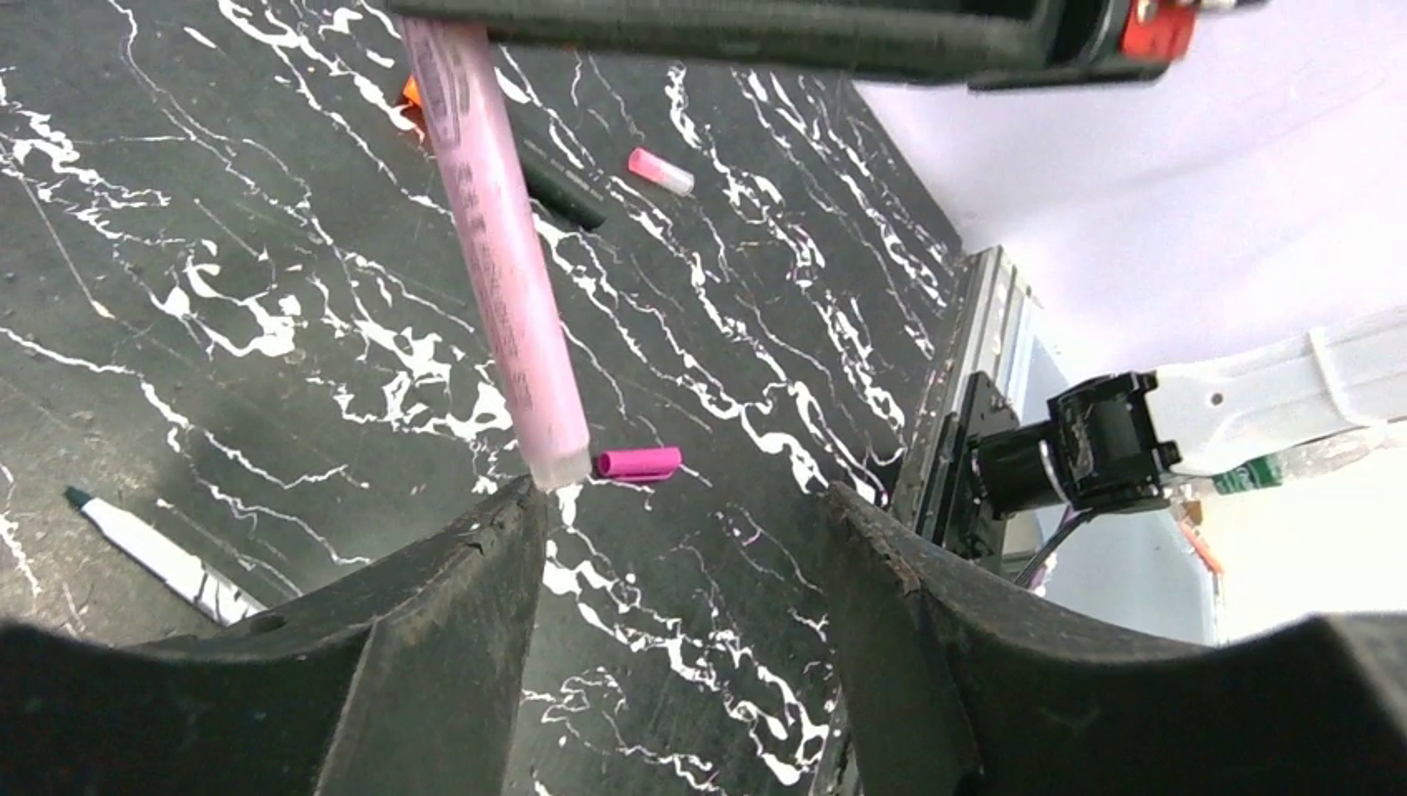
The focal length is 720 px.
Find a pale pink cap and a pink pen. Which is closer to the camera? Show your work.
Pale pink cap: at (647, 165), depth ≈ 40.2 cm
Pink pen: at (447, 45), depth ≈ 9.2 cm
Depths: 9.2 < 40.2
Closer to the camera: pink pen
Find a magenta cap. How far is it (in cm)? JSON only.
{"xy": [642, 465], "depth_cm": 33.0}
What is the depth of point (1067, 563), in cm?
62.4
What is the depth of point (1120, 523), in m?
0.738
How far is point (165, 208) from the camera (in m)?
0.238
